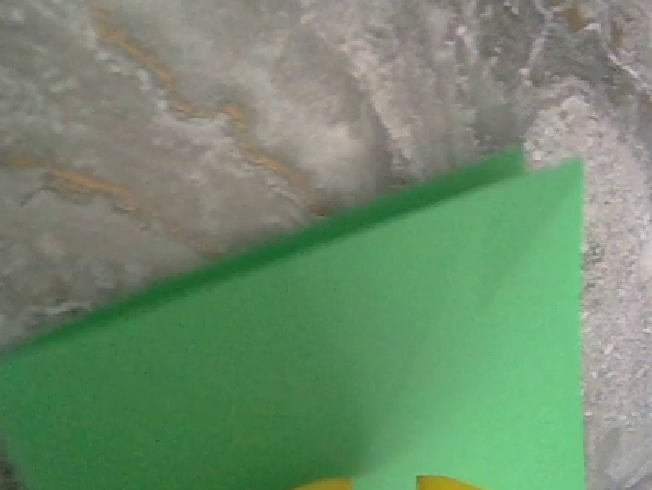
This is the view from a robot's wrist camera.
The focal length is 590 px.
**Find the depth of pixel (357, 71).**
9.1 centimeters

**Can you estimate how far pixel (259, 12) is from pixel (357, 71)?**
1.7 centimeters

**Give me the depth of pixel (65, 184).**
7.2 centimeters

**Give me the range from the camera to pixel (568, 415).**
13.9 centimeters

